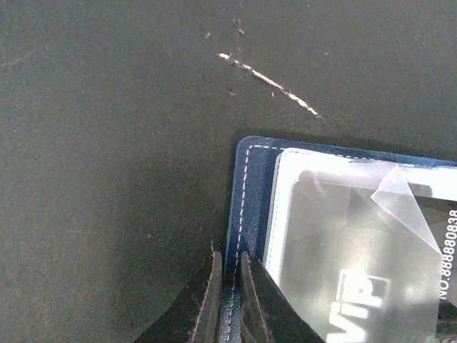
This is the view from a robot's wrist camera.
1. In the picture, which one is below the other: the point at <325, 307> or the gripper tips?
The point at <325, 307>.
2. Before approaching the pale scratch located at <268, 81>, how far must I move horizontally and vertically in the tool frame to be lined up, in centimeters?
1.3 centimeters right and 5.8 centimeters up.
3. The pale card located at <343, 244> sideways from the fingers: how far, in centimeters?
4.0 centimeters right.
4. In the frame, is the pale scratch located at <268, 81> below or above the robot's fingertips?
Above.
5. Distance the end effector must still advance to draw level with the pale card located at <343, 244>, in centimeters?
0.8 centimeters.
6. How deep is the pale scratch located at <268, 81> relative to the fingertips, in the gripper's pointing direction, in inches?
1.2 inches.
